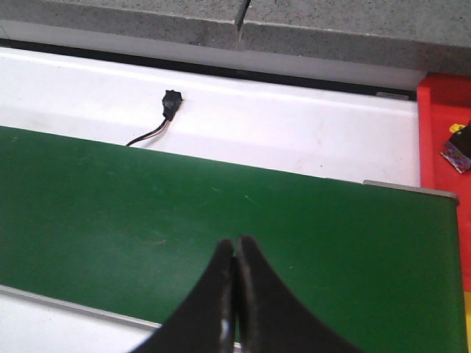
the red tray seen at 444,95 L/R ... Right.
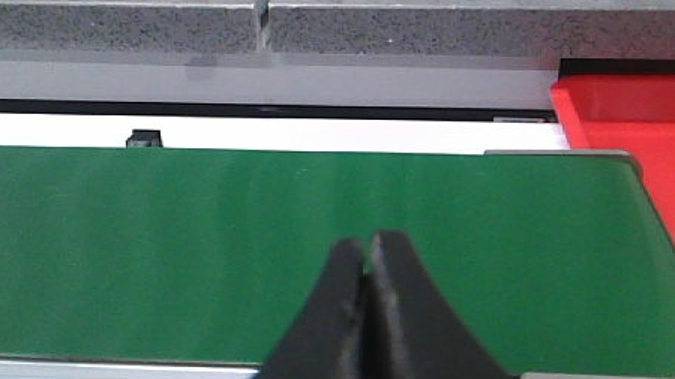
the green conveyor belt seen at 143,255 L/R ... Left.
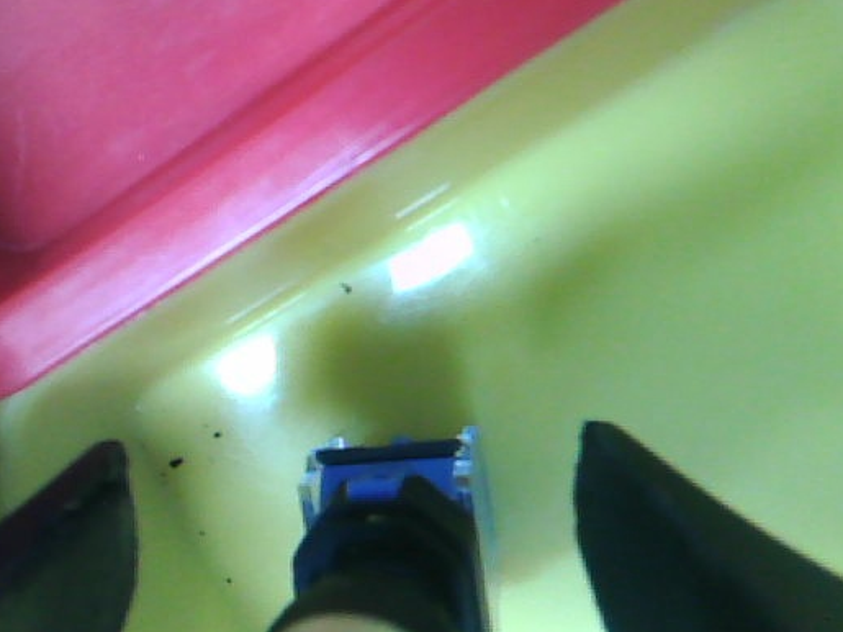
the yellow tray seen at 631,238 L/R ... Right.
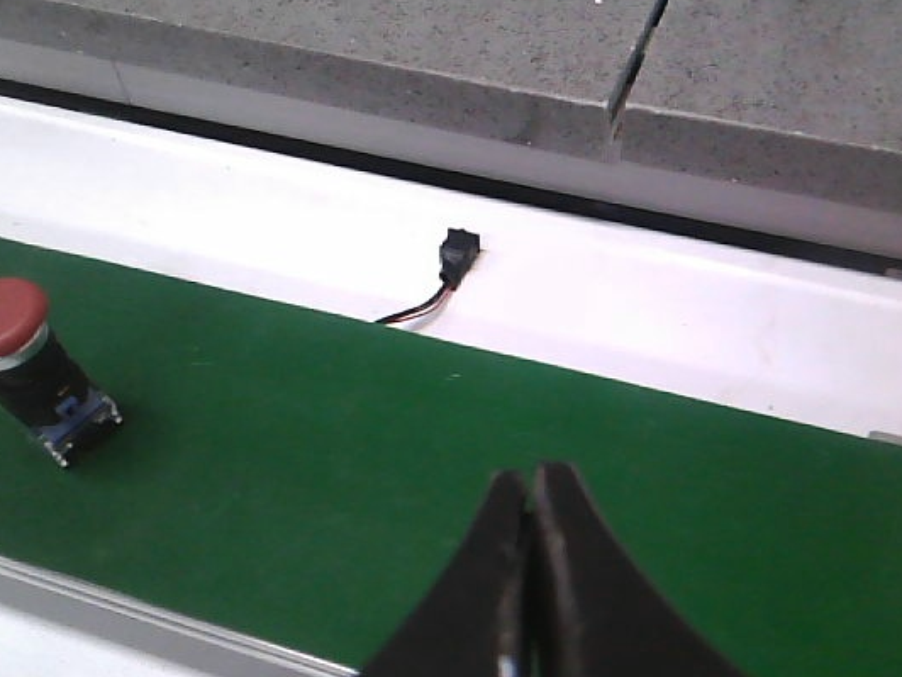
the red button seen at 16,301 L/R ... Left.
